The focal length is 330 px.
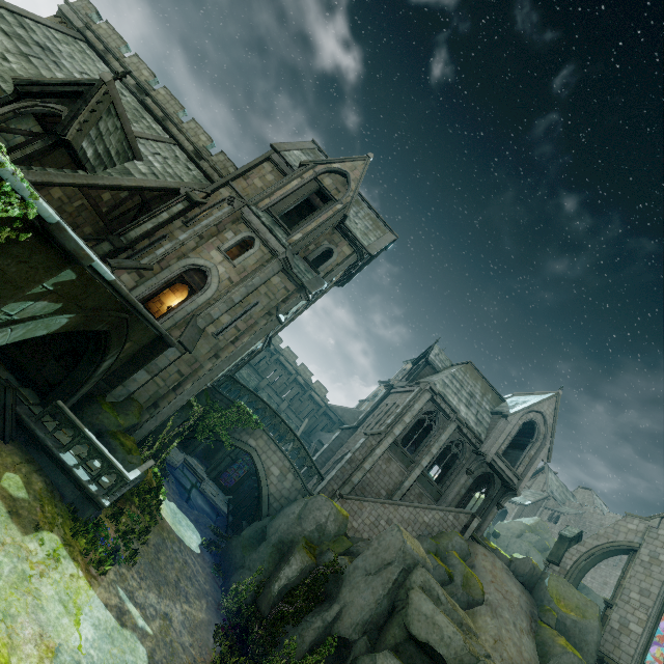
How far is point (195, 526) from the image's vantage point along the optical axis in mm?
20812

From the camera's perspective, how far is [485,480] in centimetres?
2988

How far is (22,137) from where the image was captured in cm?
1498

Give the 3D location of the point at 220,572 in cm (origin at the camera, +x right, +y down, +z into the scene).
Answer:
(-601, 1294, 1789)

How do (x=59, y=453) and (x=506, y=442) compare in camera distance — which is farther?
(x=506, y=442)

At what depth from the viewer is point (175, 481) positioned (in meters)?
25.4

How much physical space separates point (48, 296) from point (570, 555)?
34.4 m

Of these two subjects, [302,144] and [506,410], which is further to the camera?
[506,410]

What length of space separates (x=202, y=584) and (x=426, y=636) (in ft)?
33.8

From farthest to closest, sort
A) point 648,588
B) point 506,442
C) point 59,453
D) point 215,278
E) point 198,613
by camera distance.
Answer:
point 506,442
point 648,588
point 215,278
point 198,613
point 59,453

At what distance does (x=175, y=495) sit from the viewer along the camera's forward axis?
2272cm

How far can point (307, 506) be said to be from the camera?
18625 mm

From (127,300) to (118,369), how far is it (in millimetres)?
5864

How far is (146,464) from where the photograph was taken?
1391 centimetres

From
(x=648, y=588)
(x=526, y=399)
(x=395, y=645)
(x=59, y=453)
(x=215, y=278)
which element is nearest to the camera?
(x=59, y=453)

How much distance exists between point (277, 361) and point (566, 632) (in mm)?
34467

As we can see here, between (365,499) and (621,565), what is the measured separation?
45341 mm

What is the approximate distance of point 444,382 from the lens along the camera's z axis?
28609 mm

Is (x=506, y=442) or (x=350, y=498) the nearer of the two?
(x=350, y=498)

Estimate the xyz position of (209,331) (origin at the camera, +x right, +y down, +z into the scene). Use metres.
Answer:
(-6.58, -0.03, 17.77)

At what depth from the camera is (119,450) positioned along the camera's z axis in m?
13.6

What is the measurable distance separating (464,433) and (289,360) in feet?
77.0

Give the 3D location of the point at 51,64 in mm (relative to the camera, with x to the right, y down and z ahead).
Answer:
(-15823, -15063, 18719)
